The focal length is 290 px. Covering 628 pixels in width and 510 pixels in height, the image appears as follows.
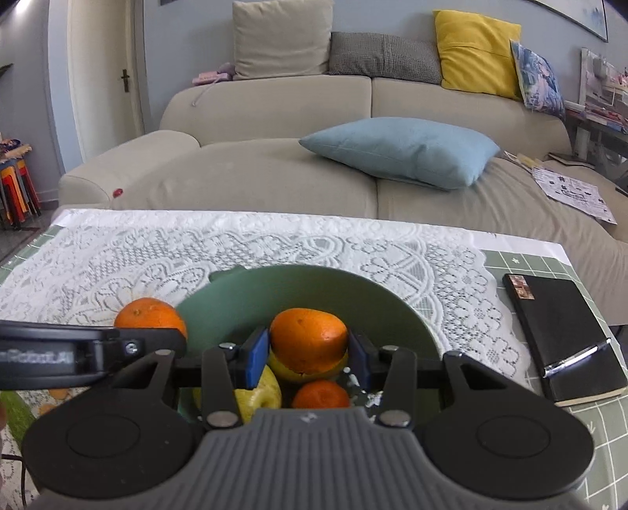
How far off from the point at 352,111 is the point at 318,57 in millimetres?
310

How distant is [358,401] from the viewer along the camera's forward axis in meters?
0.223

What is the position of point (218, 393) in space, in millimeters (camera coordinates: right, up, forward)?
(-23, -32, 66)

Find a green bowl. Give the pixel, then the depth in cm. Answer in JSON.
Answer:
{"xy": [298, 286], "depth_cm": 24.8}

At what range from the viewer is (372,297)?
0.226m

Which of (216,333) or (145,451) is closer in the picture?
(145,451)

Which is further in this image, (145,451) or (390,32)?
(390,32)

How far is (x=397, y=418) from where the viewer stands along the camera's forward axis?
0.056 m

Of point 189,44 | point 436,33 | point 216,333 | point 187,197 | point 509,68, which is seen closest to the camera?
point 216,333

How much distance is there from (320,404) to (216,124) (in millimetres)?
1269

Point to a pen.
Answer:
(577, 359)

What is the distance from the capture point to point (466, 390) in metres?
0.062

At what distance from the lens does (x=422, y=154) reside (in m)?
0.560

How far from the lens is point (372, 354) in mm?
101

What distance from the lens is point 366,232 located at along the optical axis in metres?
0.462

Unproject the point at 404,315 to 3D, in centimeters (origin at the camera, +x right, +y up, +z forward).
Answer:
(6.9, -3.7, 20.4)

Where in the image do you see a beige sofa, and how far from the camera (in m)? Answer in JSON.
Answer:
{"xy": [275, 169], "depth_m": 0.704}

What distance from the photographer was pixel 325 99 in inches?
41.37

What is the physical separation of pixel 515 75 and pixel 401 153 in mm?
945

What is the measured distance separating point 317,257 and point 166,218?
1.082ft
